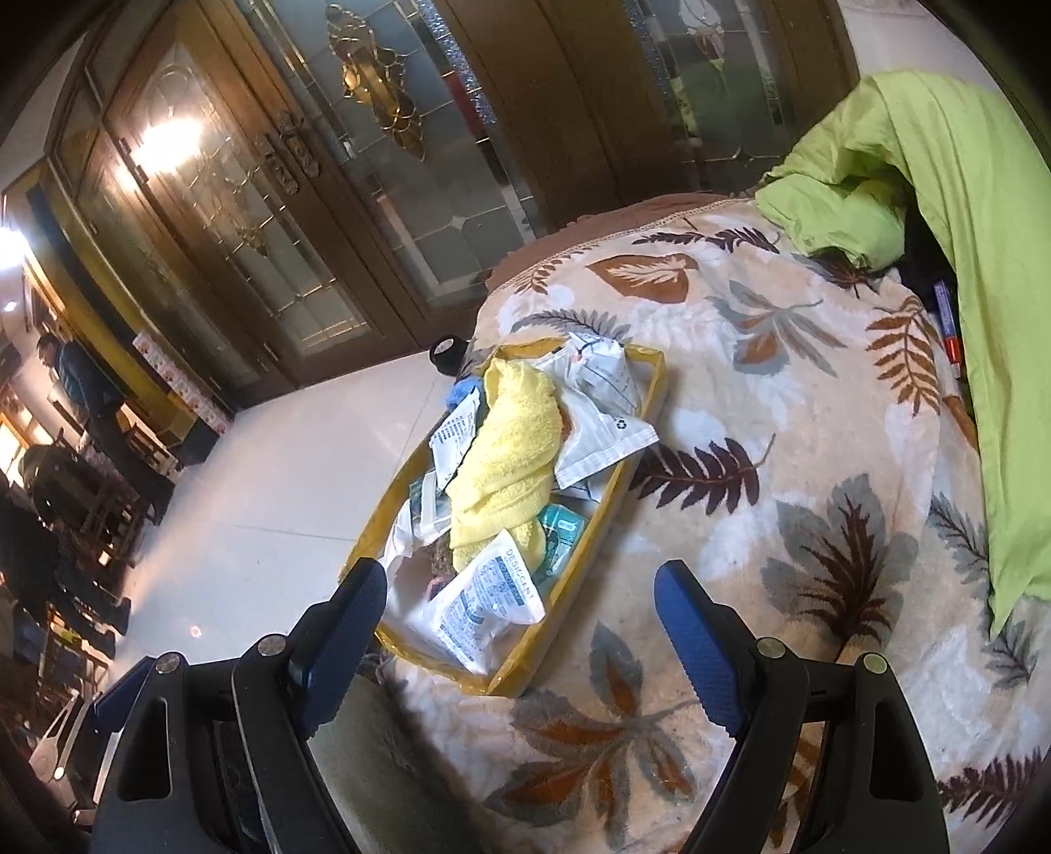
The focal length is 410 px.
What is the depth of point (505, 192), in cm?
96.1
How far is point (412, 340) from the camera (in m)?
1.473
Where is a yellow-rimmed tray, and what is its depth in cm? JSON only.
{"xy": [609, 499], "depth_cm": 25.6}
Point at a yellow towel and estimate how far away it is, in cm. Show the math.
Location: (506, 459)
Edges: (492, 539), (522, 361)
Size in pixels = sqrt((522 - 492)^2 + (539 - 361)^2) = 181 px
True size: about 12.5 cm
Depth = focal length * true size / size in pixels = 410 * 12.5 / 181 = 28.3 cm
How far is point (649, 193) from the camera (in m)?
0.869
